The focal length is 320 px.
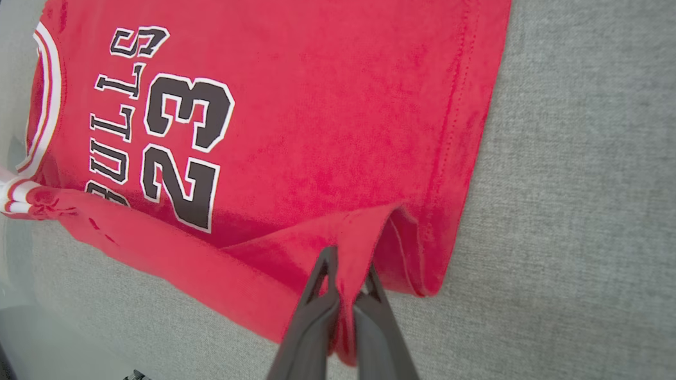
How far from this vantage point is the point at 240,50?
0.191m

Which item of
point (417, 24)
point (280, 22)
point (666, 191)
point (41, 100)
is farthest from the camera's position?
point (41, 100)

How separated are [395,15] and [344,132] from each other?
0.201 ft

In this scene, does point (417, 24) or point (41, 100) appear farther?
point (41, 100)

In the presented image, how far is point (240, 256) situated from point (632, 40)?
19.4cm

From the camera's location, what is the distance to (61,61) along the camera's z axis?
280 millimetres

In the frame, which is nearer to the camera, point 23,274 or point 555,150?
point 555,150

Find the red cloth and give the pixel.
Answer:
(349, 258)

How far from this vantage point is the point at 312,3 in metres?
0.174

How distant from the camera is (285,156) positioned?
168mm

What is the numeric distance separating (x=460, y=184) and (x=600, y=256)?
55 mm

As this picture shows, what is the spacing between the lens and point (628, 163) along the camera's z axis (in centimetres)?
11.1

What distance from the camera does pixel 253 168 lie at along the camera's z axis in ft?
0.576

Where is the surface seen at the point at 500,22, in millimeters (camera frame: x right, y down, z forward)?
(68, -71, 133)

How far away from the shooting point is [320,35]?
0.168 meters

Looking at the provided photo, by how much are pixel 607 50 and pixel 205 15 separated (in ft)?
0.721

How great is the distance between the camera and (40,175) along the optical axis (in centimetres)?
28.8

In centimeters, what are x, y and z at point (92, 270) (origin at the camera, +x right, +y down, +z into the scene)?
(-20.6, 6.7, 25.8)
